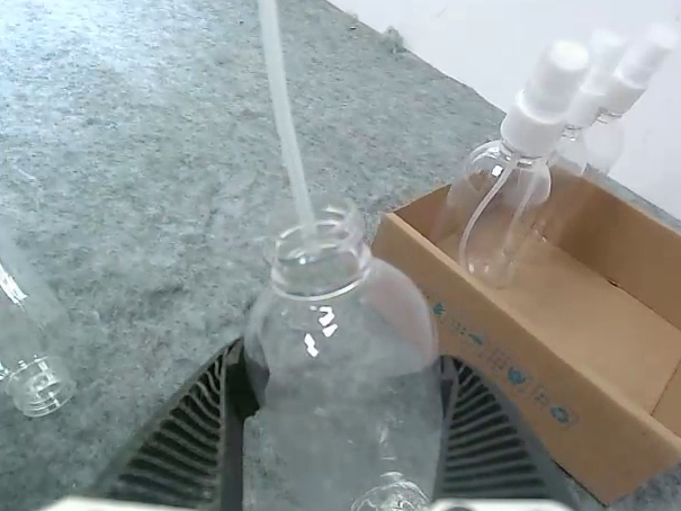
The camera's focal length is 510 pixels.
### how far away is point (605,384) from the camera in this shot
Report lengths in mm. No need to be exact.
Roughly 206 mm

### how far away is point (215,490) from the camera in this shot
Report lengths in mm. No need to be exact.
Roughly 84 mm

### how far away is point (46,445) from the camera in this shot
Report lengths in mm. No need to be exact.
Roughly 187 mm

### how far away is point (51,330) from the camera in this shot
Report lengths in mm. No need to be exact.
Roughly 217 mm

### how far away is point (205,188) from the camera in this shot
Report lengths in mm. No need to be exact.
Roughly 298 mm

### how far away is point (272,185) from the camera in this shot
Report lengths in mm. No need to be exact.
Roughly 315 mm

